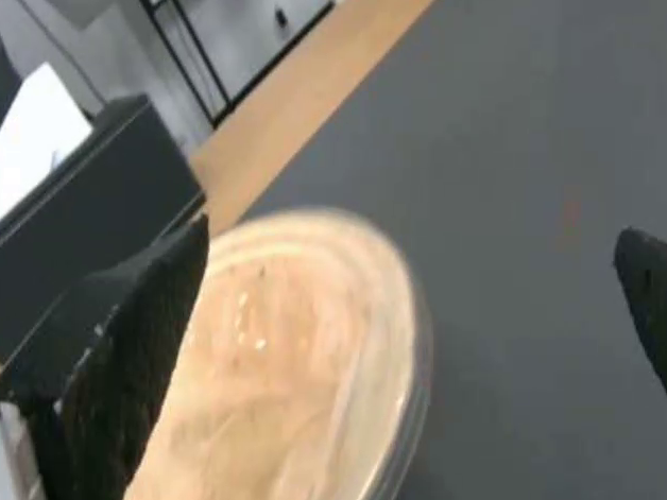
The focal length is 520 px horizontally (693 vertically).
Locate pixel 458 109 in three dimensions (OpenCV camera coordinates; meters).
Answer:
(0.099, -0.084, 0.404)

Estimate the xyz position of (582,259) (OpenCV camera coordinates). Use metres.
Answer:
(0.125, 0.003, 0.249)

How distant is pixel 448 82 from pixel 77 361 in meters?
0.401

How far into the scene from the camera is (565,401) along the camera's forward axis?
0.699ft

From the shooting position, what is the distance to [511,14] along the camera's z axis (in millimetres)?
446

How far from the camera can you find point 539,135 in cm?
32.5

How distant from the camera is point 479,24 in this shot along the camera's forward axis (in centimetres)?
46.9

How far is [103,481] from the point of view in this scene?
8.9cm

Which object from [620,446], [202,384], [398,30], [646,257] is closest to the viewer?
[646,257]

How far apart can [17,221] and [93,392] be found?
0.439 m

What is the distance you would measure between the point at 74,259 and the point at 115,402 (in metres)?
0.437

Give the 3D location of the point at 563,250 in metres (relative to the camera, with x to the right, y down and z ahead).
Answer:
(0.120, 0.000, 0.261)

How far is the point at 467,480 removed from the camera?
219 mm

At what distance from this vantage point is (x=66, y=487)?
8.0 cm

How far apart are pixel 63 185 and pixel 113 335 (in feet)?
1.422

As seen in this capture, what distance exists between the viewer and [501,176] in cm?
32.2

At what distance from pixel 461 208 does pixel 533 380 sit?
0.120m

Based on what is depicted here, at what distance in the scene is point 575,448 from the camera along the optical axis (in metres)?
0.200

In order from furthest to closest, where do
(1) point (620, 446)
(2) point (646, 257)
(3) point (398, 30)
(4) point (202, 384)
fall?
(3) point (398, 30)
(4) point (202, 384)
(1) point (620, 446)
(2) point (646, 257)

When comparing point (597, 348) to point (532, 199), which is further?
point (532, 199)

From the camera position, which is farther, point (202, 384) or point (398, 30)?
point (398, 30)

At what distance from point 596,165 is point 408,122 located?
0.184 metres

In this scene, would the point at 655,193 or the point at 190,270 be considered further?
the point at 655,193
